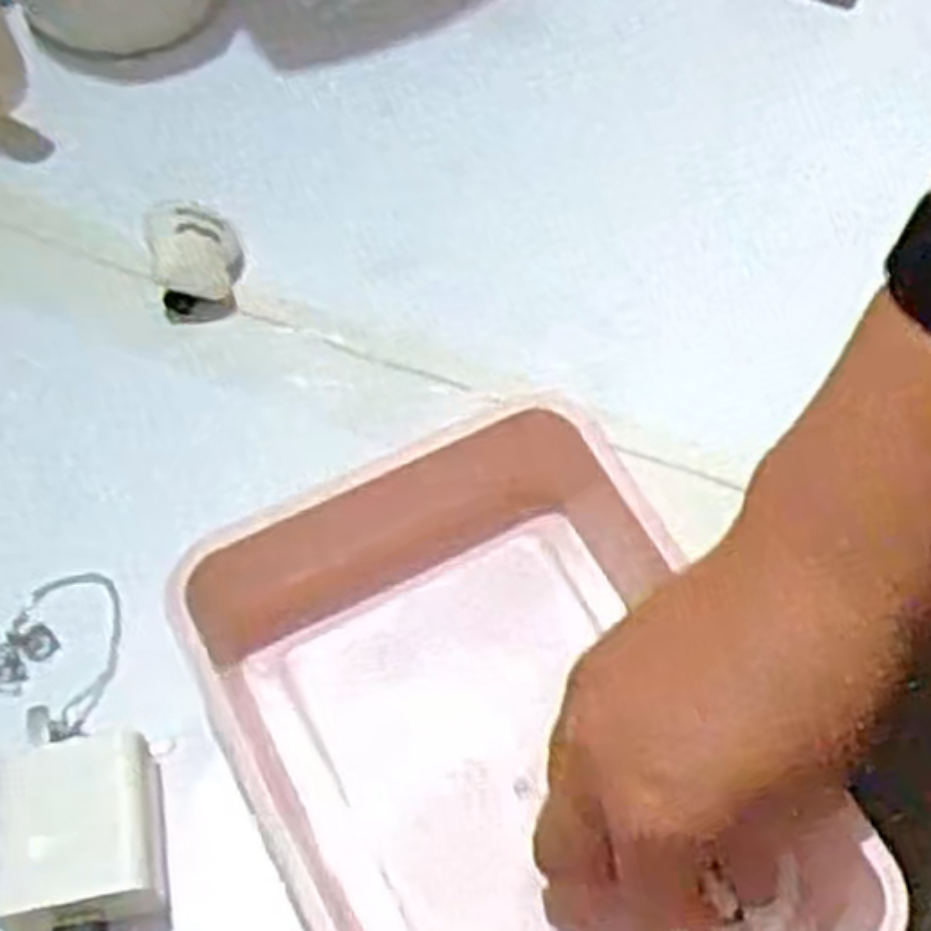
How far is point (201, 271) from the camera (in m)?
0.497
